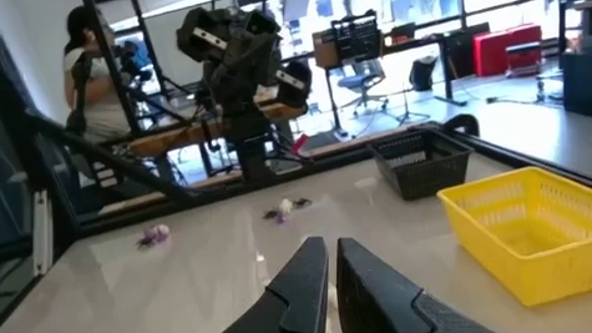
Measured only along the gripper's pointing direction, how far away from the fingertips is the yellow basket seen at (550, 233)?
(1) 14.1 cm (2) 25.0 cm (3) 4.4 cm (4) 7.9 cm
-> (2)
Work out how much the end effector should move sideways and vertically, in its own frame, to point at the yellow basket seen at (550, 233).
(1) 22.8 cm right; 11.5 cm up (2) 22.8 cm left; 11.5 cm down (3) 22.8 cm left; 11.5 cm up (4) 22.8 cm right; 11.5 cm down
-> (4)
